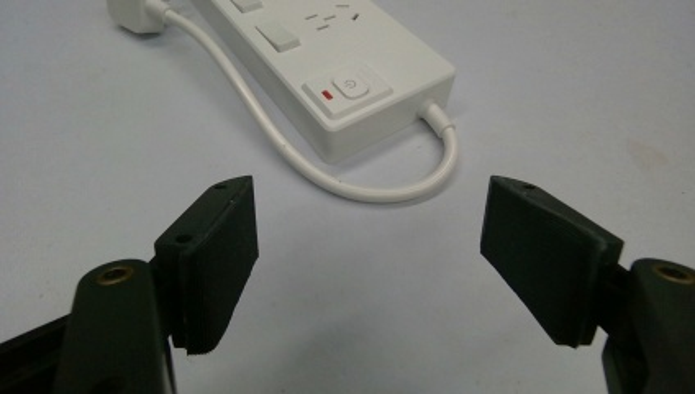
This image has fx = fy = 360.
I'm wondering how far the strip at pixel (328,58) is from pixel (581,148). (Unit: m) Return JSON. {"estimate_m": 0.149}
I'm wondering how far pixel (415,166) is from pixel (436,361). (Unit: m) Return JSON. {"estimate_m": 0.093}
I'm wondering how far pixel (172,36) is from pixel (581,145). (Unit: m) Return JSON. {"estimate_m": 0.261}
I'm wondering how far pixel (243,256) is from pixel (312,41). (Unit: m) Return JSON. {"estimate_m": 0.148}
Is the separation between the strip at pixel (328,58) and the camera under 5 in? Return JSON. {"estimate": false}
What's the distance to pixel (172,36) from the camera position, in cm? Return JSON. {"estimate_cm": 23.3}
